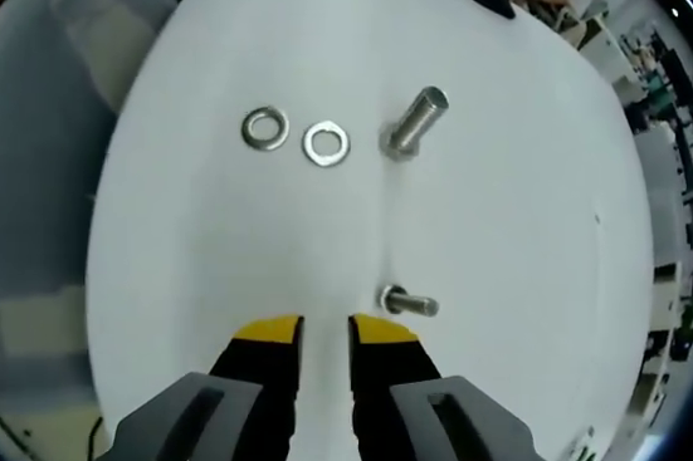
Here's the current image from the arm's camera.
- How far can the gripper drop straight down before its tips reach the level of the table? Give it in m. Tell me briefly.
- The drop is 0.039 m.
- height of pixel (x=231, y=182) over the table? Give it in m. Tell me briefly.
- Its height is 0.000 m.
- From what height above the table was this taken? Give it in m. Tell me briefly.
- The camera is at 0.174 m.
